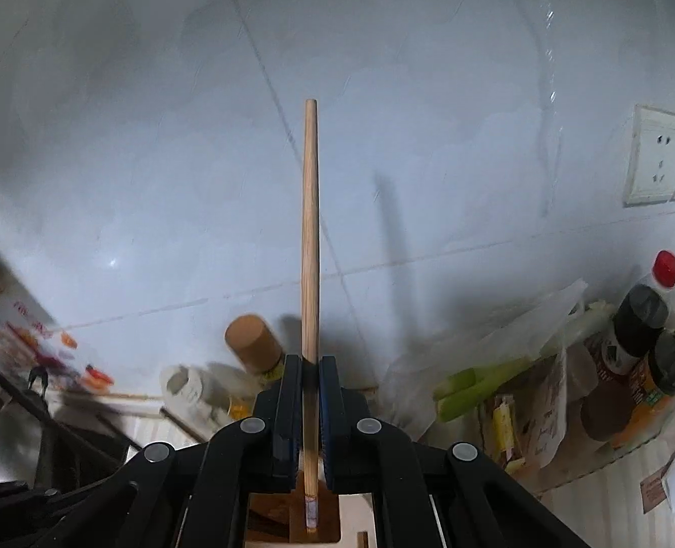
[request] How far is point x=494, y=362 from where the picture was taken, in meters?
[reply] 0.241m.
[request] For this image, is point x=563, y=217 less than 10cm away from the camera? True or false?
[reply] False.
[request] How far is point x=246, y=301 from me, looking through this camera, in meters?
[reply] 0.253m.
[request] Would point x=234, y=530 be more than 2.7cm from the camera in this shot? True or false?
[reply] True.
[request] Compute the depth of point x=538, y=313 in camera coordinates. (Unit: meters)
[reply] 0.231m.
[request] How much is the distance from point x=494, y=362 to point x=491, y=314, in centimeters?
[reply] 4.4cm.
